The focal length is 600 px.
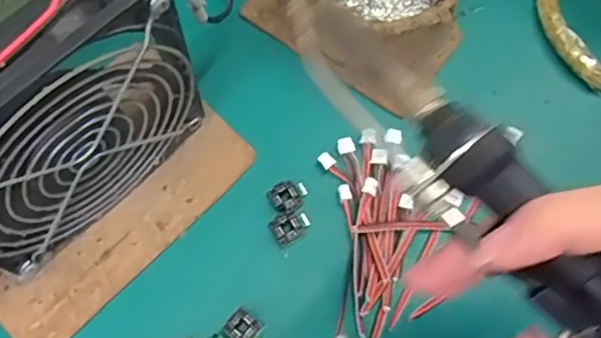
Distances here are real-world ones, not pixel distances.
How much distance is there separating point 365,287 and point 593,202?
14.6 centimetres

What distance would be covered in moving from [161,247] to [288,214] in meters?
0.065

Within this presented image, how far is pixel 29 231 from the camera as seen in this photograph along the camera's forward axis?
25.0 cm

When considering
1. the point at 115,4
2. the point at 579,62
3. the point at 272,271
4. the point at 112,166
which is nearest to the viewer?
the point at 115,4

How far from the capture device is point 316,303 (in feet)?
0.943

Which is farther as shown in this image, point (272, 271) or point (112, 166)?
point (272, 271)

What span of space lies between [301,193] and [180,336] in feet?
0.294

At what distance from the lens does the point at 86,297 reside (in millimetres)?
281

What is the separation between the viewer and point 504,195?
0.175 metres

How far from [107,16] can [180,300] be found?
144 millimetres

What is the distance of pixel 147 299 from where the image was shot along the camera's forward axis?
283 mm

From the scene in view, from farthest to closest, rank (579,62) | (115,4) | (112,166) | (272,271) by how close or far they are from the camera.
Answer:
(579,62), (272,271), (112,166), (115,4)

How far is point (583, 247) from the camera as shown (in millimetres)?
153

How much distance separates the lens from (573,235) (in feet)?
0.503

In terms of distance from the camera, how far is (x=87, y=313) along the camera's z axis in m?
0.279

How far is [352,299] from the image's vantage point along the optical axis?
286 millimetres

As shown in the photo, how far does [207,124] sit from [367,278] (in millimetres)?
113

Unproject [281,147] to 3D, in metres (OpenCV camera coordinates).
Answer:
(-0.010, -0.011, 0.312)

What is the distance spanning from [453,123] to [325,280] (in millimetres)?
132

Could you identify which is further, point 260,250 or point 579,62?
point 579,62

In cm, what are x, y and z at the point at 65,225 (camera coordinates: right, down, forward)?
(-10.8, 2.6, 27.0)

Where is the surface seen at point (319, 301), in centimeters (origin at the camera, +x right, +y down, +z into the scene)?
(0.9, 6.3, 28.7)

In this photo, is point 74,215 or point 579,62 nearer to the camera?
point 74,215
